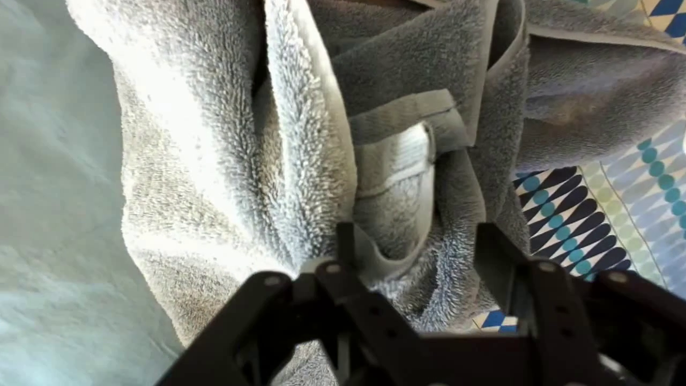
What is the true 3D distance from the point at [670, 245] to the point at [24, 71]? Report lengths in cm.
67.2cm.

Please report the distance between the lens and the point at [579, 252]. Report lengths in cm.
46.4cm.

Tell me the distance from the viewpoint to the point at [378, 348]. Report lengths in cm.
8.3cm.

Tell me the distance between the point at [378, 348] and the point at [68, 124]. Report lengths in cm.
33.7cm.

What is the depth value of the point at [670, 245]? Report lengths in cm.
47.0cm.

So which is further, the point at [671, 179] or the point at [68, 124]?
The point at [671, 179].

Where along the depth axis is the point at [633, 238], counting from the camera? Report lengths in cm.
46.3cm.

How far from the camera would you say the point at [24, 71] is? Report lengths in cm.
30.0cm.

